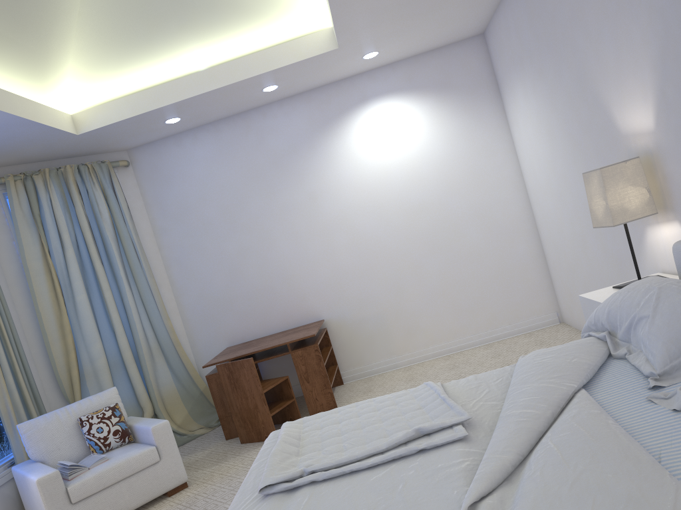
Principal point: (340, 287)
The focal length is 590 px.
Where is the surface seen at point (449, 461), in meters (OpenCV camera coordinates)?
(0.30, 0.48, 1.62)

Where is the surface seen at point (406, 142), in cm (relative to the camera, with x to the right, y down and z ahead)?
(55, -122, 496)

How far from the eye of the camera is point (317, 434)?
217cm

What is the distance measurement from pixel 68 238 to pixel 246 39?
2056mm

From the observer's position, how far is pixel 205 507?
3.30m

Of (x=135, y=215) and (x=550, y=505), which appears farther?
(x=135, y=215)

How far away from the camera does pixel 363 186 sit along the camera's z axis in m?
5.02

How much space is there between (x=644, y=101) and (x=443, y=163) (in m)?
2.42

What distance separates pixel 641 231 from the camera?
9.87 feet

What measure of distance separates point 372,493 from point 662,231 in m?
2.04

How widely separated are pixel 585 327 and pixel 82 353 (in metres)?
3.75

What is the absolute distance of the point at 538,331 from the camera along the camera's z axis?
16.2 ft

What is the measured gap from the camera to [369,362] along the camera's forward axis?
203 inches

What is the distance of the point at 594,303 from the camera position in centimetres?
274

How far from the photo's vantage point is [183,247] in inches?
203

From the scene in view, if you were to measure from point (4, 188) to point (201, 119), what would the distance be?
1.59 metres

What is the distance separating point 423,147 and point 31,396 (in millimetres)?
3568

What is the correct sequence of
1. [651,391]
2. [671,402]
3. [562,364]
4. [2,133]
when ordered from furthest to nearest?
[2,133], [562,364], [651,391], [671,402]

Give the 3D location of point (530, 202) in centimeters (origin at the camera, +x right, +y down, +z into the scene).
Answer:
(159, -71, 494)

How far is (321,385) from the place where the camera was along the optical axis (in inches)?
174

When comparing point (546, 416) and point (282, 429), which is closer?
point (546, 416)

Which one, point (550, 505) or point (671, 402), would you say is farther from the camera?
point (671, 402)

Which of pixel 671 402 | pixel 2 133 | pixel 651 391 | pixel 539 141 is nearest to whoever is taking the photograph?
pixel 671 402
